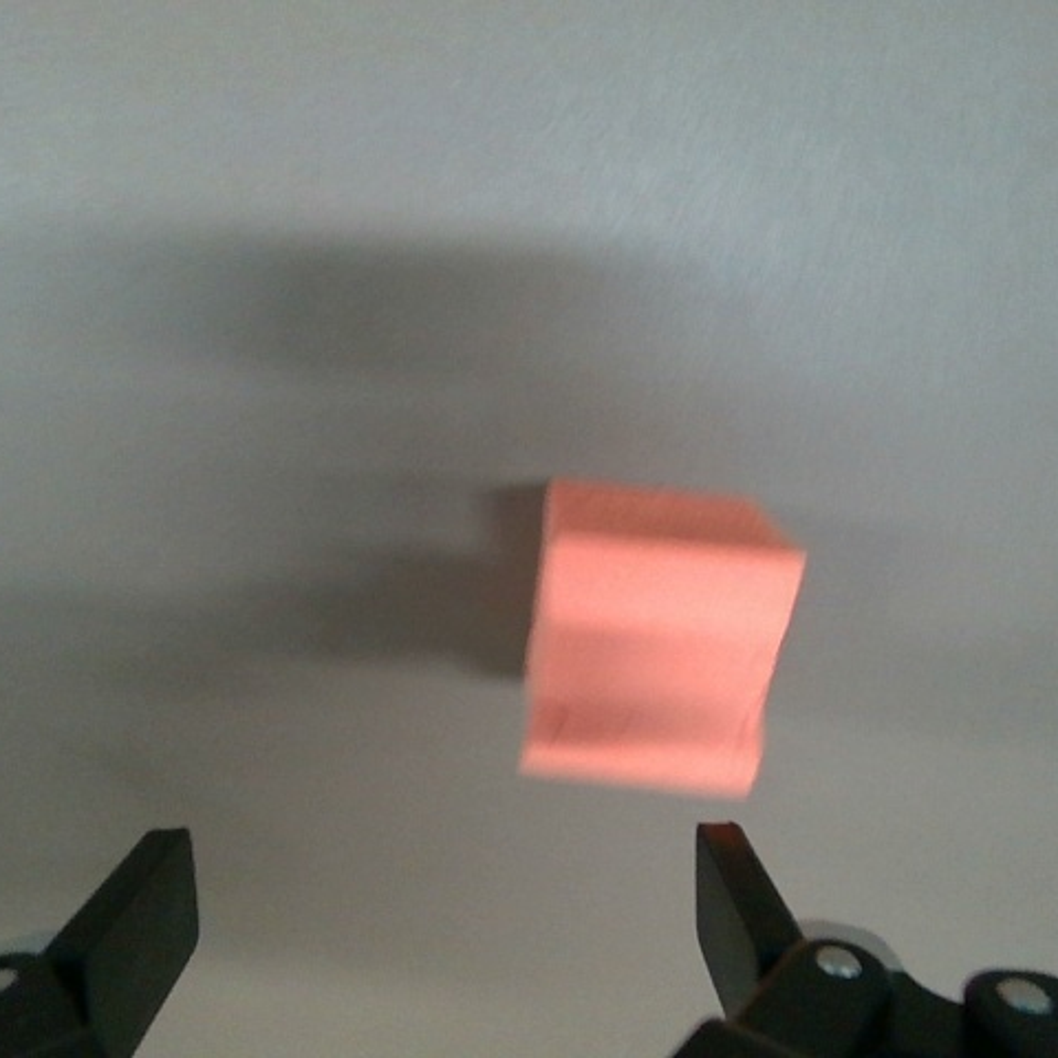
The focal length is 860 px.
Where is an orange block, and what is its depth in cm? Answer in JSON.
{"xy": [666, 589], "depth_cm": 20.2}
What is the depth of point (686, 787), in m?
0.281
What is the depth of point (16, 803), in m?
0.297
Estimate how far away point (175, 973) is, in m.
0.141
